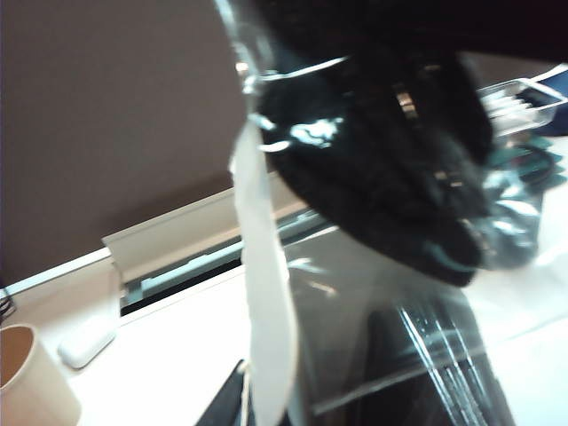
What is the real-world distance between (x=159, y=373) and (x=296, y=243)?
209 millimetres

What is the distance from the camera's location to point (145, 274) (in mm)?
528

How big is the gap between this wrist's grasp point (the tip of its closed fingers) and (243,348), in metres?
0.314

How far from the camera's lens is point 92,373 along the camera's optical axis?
412 millimetres

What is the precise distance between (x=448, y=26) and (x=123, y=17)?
1.384 ft

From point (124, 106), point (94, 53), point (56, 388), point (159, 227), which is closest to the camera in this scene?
point (56, 388)

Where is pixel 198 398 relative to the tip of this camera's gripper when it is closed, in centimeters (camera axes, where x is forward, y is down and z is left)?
(26.4, 12.6, 7.3)

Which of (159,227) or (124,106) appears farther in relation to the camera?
(159,227)

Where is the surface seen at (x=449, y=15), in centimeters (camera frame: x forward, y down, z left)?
(12.1, -6.0, -4.7)

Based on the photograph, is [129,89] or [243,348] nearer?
[243,348]

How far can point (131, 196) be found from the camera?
0.539 meters

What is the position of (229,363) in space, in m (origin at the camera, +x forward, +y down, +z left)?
(0.382, 0.141, 0.059)

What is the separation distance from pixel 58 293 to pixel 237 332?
0.285 m

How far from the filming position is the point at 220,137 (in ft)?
1.774

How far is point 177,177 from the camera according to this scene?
21.53 inches

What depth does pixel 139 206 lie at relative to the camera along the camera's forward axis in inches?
21.59

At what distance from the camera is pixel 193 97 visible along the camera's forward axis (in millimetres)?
504

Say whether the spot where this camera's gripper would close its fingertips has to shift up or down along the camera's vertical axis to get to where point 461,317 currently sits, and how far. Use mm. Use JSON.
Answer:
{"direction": "down", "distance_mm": 55}

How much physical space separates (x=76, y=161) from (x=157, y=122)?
10.7cm

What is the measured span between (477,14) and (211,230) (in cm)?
47.7

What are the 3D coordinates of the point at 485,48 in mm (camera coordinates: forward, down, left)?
(118, -48, -57)

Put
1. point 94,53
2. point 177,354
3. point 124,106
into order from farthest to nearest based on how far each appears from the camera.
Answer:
1. point 124,106
2. point 94,53
3. point 177,354

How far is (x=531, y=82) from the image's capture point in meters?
0.515

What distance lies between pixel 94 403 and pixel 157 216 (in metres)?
0.254

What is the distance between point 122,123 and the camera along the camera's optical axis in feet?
1.609

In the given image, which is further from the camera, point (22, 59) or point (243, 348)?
point (22, 59)

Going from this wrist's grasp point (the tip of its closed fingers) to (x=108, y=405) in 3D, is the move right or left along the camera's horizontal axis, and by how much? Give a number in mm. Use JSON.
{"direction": "left", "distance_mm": 160}
